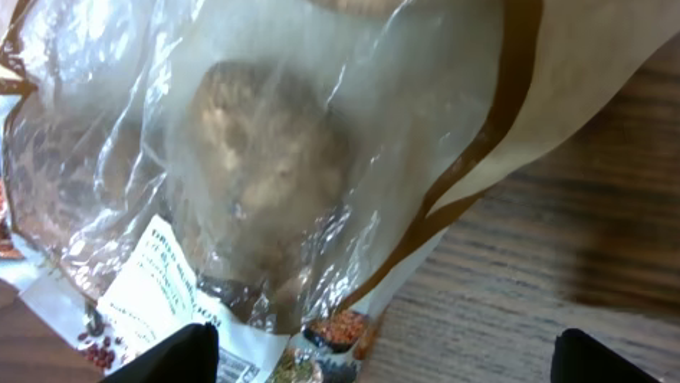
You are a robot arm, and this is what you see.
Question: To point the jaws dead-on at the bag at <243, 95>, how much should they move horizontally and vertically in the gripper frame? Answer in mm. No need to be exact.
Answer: Left 30 mm, then up 46 mm

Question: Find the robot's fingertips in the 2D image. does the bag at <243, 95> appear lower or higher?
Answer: Higher

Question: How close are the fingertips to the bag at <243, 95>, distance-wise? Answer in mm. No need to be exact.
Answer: Approx. 61 mm

